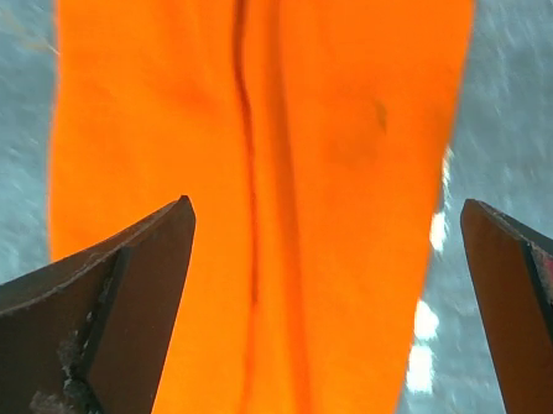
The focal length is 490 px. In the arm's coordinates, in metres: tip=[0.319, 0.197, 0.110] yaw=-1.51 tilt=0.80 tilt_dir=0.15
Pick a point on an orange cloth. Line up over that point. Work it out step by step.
Orange cloth: at (259, 68)
Where the gripper would land: (345, 174)
Offset right in the image: about -0.040 m
Offset up in the image: about 0.052 m
Image right, in the arm's axes = (cos(yaw), sin(yaw)) = (cos(-1.51), sin(-1.51)) = (0.061, -0.998)
Image up, in the arm's axes = (-sin(yaw), cos(yaw)) = (0.998, 0.061)
Move = offset right * image right + offset up * image up = -0.040 * (0.061, -0.998) + 0.052 * (0.998, 0.061) = (0.049, 0.043) m
Goal = tip + move = (0.319, 0.197) + (0.049, 0.043) = (0.368, 0.240) m
Distance to move = sqrt(0.049^2 + 0.043^2) = 0.065 m
Lined up before moving (within 0.02 m)? 0.065 >= 0.02, so no
